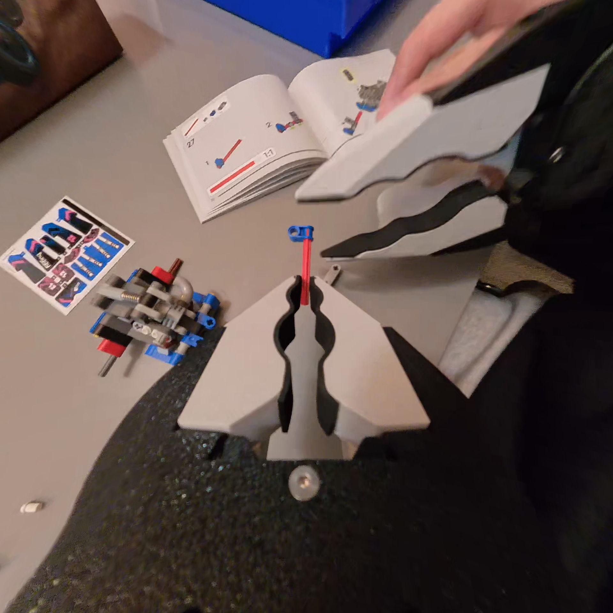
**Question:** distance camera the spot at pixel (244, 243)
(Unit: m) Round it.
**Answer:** 0.23 metres

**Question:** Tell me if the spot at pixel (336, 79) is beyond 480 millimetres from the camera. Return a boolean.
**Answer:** false

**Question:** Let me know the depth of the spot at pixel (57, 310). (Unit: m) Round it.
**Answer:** 0.21 metres

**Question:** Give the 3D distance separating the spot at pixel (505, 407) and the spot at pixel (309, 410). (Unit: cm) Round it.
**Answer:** 15 centimetres

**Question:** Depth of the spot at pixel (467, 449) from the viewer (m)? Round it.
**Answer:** 0.06 metres

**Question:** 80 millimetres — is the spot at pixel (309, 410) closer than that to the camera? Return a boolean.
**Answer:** false

